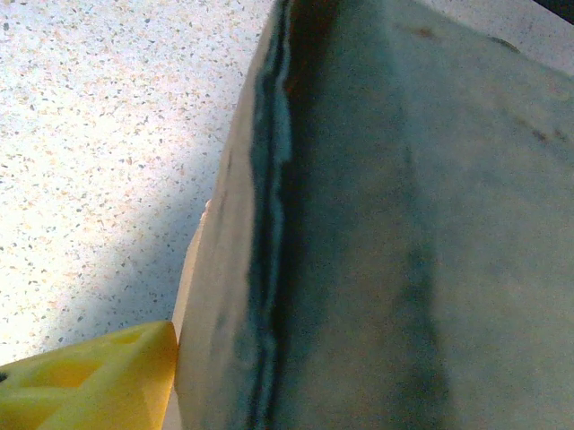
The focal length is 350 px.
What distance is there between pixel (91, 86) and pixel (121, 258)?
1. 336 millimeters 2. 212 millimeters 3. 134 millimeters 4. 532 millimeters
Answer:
3
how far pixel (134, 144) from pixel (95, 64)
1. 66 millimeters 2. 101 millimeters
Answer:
1
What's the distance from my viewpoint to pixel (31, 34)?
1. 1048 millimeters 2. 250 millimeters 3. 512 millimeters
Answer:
2
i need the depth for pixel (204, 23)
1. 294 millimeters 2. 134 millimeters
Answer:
1
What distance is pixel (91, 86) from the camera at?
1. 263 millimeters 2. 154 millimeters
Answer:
1
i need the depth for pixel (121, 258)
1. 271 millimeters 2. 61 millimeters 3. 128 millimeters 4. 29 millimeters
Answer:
1
